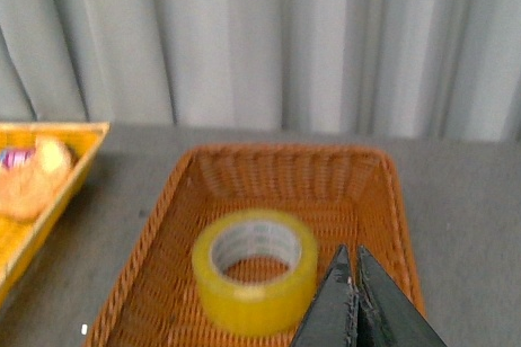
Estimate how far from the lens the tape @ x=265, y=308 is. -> 36.0 cm
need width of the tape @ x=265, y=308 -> 10.1 cm
